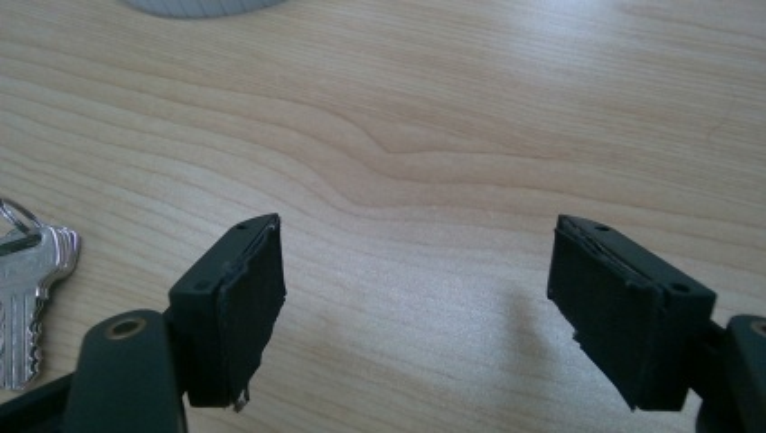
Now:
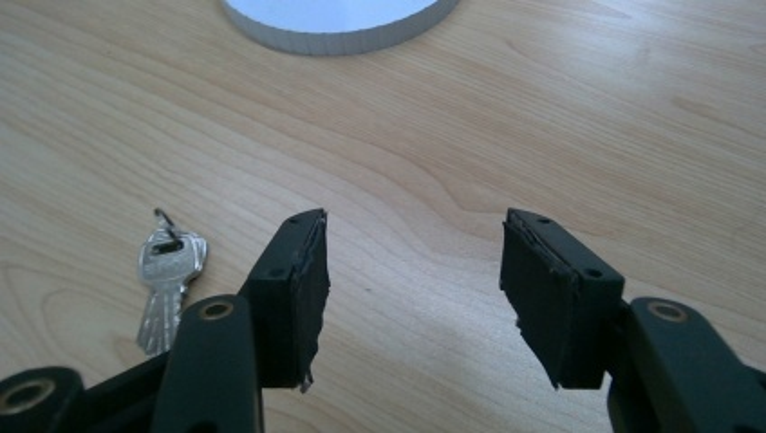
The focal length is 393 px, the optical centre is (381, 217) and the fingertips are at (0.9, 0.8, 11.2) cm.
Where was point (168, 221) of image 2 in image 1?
[27, 215]
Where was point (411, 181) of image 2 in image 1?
[325, 131]
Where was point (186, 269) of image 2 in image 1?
[44, 268]
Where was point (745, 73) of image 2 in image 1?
out of view
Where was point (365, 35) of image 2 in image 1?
out of view
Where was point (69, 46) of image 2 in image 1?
out of view
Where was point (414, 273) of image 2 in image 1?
[337, 233]
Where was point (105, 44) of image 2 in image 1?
out of view
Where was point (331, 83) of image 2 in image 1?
[230, 42]
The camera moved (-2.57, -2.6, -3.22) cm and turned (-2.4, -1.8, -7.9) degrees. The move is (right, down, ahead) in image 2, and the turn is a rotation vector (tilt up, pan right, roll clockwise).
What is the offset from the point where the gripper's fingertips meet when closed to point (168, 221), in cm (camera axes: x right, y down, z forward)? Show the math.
Same point in image 1: (27, 215)
Lens distortion: small
With the camera's turn undone = (27, 215) rotated by (2.4, 1.8, 7.9) degrees = (52, 152)
Shift in x = 52 - 168 = -116 px
Pixels from centre = 52 - 381 = -329 px
Depth = (focal length * move right - pixels from centre * move ahead) / shift = (393 * (-2.57) - (-329) * (-3.22)) / (-116) = (-1010.01 - 1059.38) / (-116) = -2069.39 / (-116) = 17.8 cm
Right of the camera = (x - centre x) * depth / focal length = (168 - 381) * 17.8 / 393 = -9.6 cm
Down from the camera = (y - centre y) * depth / focal length = (221 - 217) * 17.8 / 393 = 0.2 cm
Offset = (right, down, depth) - fingertips = (-9.6, 0.2, 17.8) - (0.9, 0.8, 11.2) = (-10.5, -0.6, 6.6) cm
Between the fingers? no
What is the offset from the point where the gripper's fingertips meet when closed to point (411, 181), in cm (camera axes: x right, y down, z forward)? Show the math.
Same point in image 1: (325, 131)
Lens distortion: small
With the camera's turn undone = (325, 131) rotated by (2.4, 1.8, 7.9) degrees = (351, 108)
Shift in y = 108 - 181 = -73 px
Pixels from centre = 108 - 217 = -109 px
Depth = (focal length * move down - pixels from centre * move ahead) / shift = (393 * (-2.6) - (-109) * (-3.22)) / (-73) = (-1021.8 - 350.98) / (-73) = -1372.78 / (-73) = 18.8 cm
Right of the camera = (x - centre x) * depth / focal length = (411 - 381) * 18.8 / 393 = 1.4 cm
Down from the camera = (y - centre y) * depth / focal length = (181 - 217) * 18.8 / 393 = -1.7 cm
Offset = (right, down, depth) - fingertips = (1.4, -1.7, 18.8) - (0.9, 0.8, 11.2) = (0.5, -2.5, 7.6) cm
Between the fingers? no
